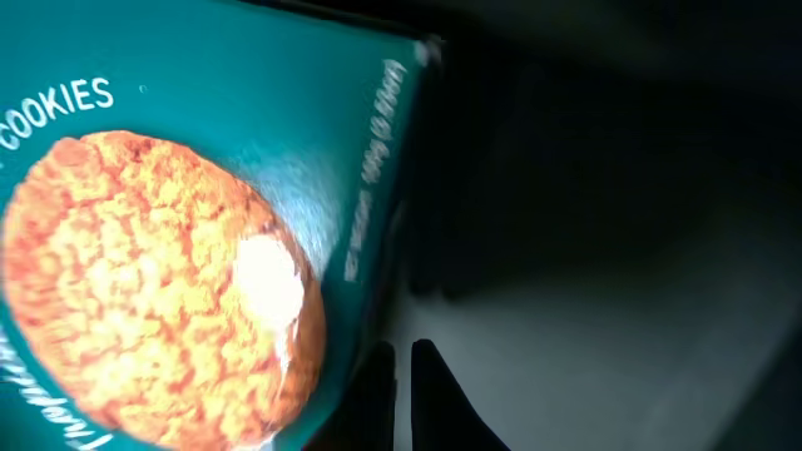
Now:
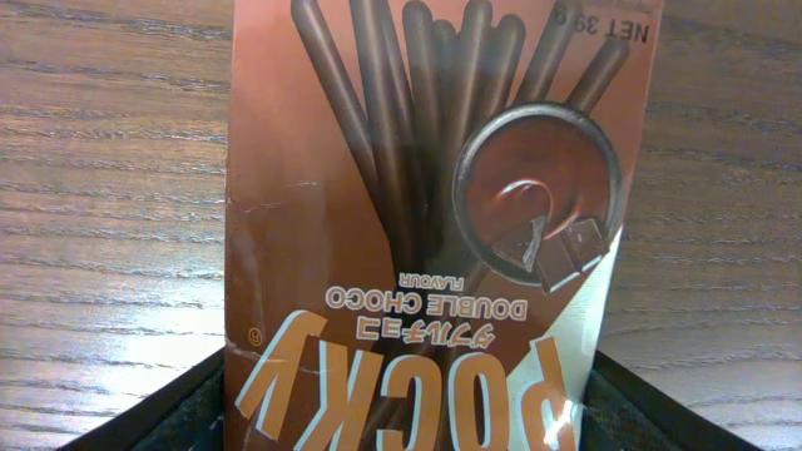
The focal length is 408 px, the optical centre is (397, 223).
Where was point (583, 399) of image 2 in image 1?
moved
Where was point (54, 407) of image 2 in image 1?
out of view
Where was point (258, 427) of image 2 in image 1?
out of view
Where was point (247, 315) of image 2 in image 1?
out of view
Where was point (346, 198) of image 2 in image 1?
out of view
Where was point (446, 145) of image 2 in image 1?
out of view
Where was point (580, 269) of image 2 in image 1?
out of view
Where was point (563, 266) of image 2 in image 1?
out of view
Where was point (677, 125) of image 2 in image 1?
out of view
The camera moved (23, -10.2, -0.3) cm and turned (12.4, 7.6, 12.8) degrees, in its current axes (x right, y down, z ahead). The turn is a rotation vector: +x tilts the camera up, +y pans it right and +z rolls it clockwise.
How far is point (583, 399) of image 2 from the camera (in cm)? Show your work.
Same point in image 1: it moved, so can't triangulate
Depth by eye ~ 7.8 cm
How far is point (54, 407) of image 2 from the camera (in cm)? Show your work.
Same point in image 1: out of view, so can't triangulate
Depth by eye ~ 10.1 cm
